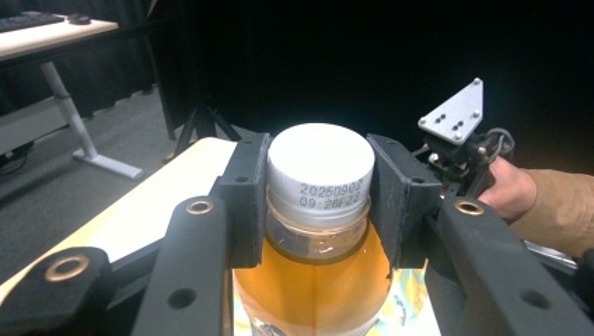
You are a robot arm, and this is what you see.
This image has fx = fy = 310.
What is the depth value of the white cap near [320, 156]?
=> Estimated at 0.092 m.
Before the grasp: does the white cap near [320, 156] fit within a 0.06 m grip aperture? Yes or no?
=> Yes.
In three-dimensional space, how far apart are the bottle near [314, 290] and the white cap near [320, 156]?
=> About 0.041 m, straight-line.
